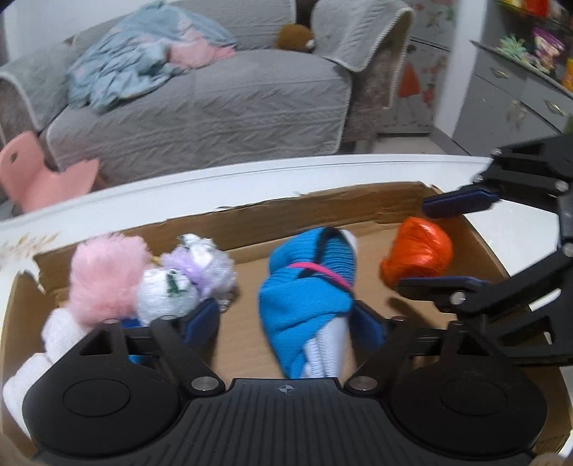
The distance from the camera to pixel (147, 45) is 70.1 centimeters.
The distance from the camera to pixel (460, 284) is 11.0 centimeters.
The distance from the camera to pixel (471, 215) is 24.0 centimeters.
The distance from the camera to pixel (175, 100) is 73.5 centimeters.
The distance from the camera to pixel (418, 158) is 30.6 centimeters.
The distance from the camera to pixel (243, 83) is 77.4 centimeters.
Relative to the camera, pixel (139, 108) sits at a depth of 70.5 centimeters.
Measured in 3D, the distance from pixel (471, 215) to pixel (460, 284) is 18.2 centimeters.
